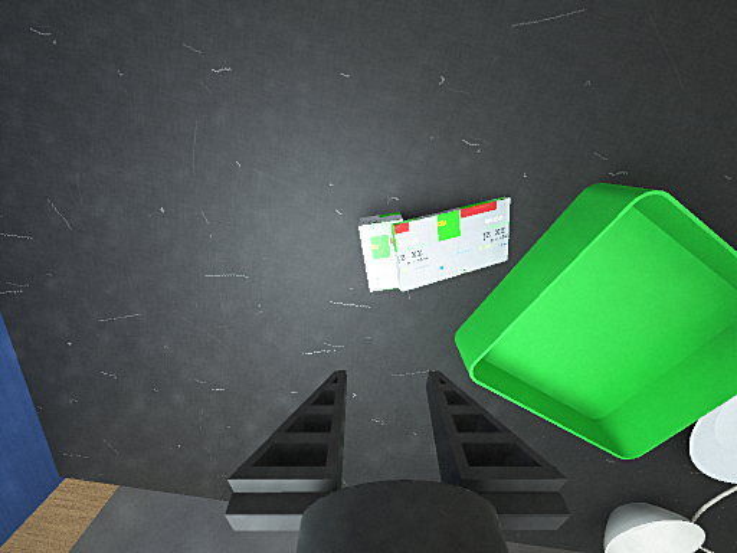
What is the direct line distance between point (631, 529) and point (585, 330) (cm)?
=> 29
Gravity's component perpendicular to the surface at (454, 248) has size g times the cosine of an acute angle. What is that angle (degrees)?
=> 19
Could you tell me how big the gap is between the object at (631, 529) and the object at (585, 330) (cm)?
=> 15
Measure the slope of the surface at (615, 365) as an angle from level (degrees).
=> 0
